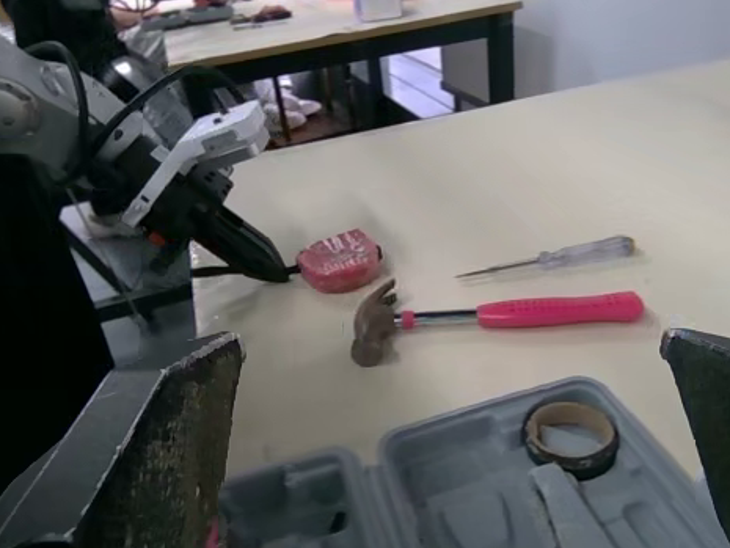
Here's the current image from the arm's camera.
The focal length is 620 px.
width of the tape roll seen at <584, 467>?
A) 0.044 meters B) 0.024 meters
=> A)
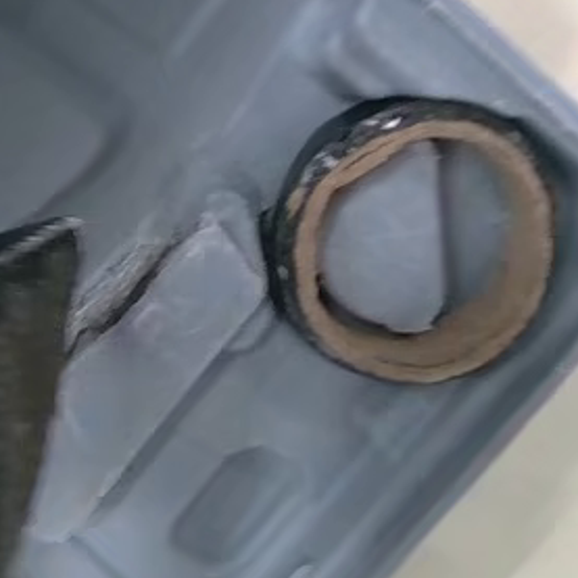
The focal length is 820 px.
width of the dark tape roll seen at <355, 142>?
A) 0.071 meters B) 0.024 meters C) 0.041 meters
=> C)
